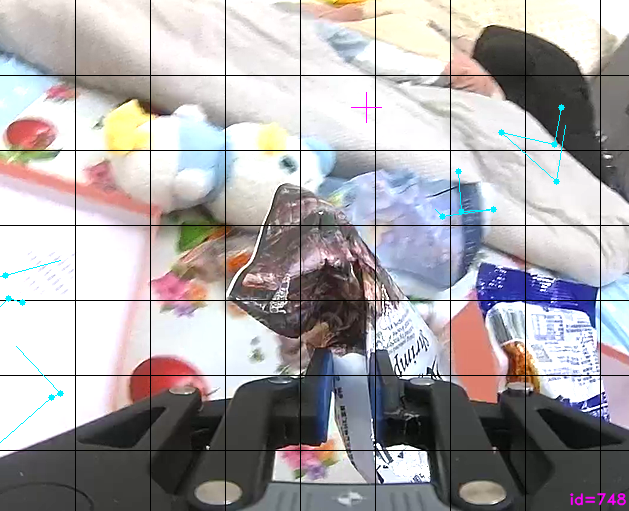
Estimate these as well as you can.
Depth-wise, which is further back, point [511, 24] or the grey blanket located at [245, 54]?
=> point [511, 24]
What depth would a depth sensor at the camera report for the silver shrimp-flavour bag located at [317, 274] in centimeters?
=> 16.6 cm
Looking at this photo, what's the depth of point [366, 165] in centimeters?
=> 58.7 cm
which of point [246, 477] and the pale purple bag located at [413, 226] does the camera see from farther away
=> the pale purple bag located at [413, 226]
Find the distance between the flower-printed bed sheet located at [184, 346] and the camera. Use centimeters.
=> 37.1 cm
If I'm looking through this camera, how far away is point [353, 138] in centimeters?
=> 58.9 cm
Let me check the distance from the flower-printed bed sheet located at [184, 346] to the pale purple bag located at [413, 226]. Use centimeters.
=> 28.9 cm
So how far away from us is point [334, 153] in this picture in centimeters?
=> 57.1 cm
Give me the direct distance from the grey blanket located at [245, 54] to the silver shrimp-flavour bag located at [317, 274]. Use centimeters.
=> 56.2 cm
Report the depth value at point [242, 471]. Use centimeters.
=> 6.4 cm
